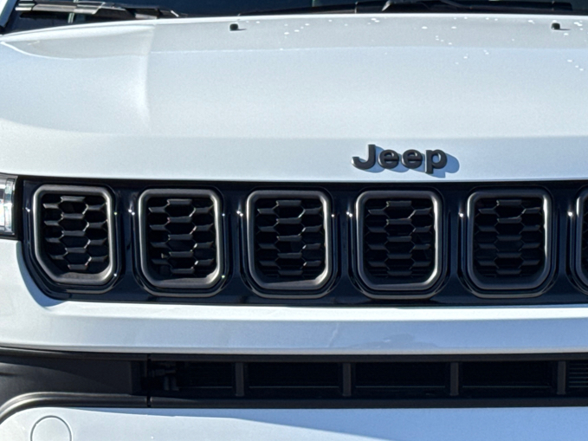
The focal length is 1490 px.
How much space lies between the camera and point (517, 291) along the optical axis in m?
2.21

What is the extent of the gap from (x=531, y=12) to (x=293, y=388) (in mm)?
1454

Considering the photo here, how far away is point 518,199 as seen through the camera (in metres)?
2.24

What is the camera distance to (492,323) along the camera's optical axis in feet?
7.10

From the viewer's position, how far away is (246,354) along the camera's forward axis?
218 centimetres

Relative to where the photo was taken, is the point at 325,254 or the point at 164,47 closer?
the point at 325,254

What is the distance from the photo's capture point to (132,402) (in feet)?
7.23

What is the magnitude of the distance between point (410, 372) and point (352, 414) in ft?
0.41

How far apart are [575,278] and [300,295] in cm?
41

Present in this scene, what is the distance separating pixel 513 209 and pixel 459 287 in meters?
0.14

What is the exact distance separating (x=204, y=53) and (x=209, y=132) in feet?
1.55

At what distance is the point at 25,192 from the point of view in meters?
2.32

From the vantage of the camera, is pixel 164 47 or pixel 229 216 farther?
pixel 164 47

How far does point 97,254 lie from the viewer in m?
2.28

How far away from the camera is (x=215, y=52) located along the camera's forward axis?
2.74m

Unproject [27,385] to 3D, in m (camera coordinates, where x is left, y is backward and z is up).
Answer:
(0.40, -2.25, -0.25)

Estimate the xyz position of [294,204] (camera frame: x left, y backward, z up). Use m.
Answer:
(0.00, -2.25, 0.02)

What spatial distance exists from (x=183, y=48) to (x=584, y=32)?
2.61 ft

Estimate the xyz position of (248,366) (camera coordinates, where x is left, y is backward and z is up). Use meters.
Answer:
(0.07, -2.22, -0.22)

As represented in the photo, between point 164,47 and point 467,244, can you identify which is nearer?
point 467,244

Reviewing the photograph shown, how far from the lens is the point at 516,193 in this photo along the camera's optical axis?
2.23m
